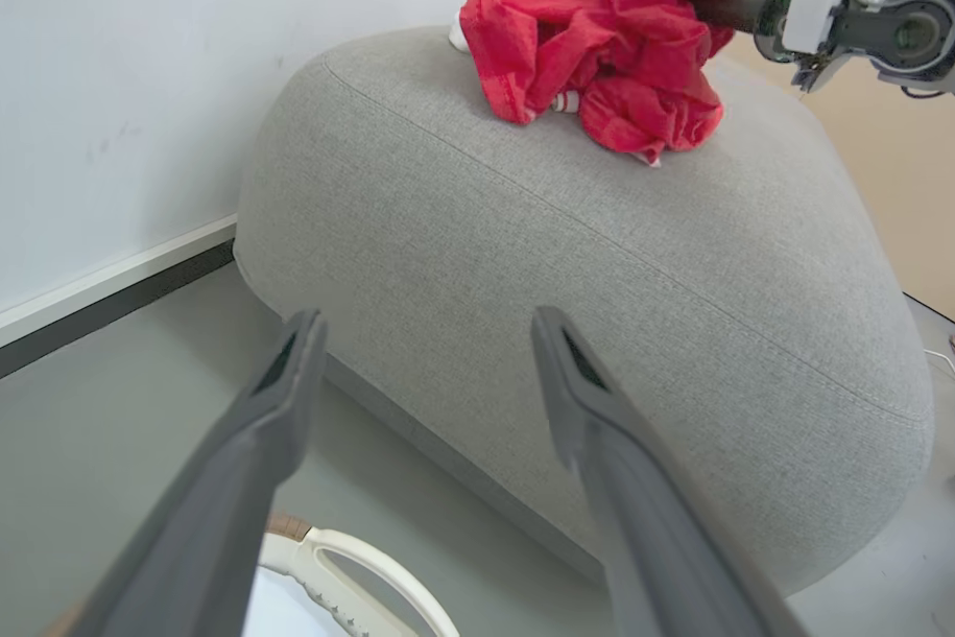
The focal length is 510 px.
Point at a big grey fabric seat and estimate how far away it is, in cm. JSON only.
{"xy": [581, 302], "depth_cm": 33.6}
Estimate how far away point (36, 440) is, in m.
0.434
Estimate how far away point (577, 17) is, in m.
0.359
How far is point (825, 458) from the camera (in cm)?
30.0
